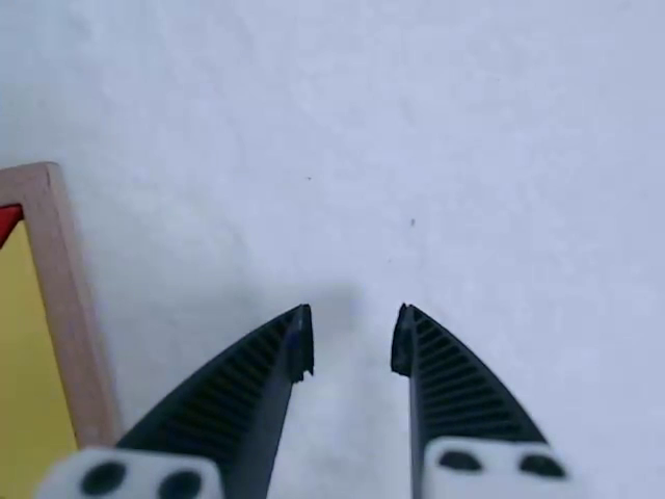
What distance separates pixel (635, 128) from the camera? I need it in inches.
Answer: 5.4 in
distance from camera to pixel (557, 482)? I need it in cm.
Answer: 7.1 cm
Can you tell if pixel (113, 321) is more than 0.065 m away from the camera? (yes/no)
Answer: yes
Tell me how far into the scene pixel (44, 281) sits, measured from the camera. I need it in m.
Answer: 0.128 m
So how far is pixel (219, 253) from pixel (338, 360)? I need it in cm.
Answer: 4.7 cm
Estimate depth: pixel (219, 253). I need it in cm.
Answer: 13.7 cm
